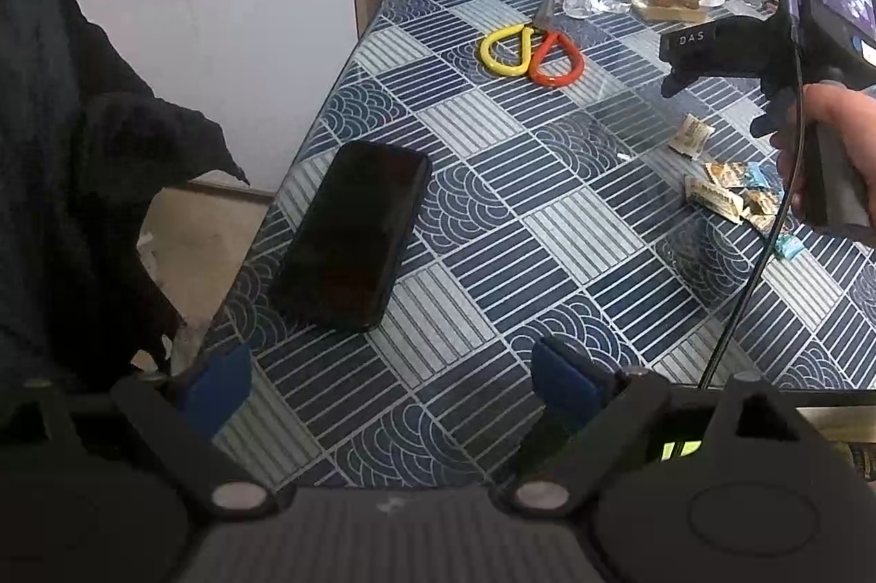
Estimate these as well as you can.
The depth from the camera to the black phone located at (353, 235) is 36 centimetres.
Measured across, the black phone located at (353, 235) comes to 8 centimetres.
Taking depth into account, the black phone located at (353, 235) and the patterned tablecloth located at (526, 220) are 13 centimetres apart.
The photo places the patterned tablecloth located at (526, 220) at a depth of 38 centimetres.
